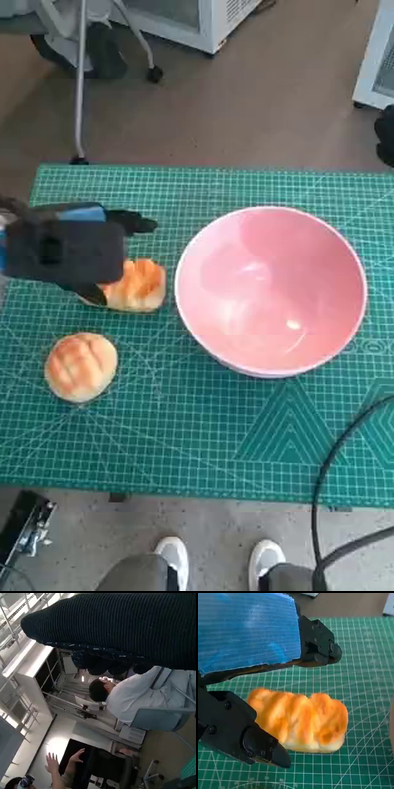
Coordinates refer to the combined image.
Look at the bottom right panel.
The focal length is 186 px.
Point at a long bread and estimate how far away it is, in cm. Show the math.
Pixel: (299, 721)
Endpoints: (294, 751), (298, 693)
Size in the image = √((298 - 294)² + (751 - 693)²) = 58 px
Real size ≈ 6.0 cm
Distance = focal length · real size / size in the image = 186 · 6.0 / 58 = 19.2 cm
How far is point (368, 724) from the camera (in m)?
0.221
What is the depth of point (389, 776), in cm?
18.9
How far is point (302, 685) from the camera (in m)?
0.257
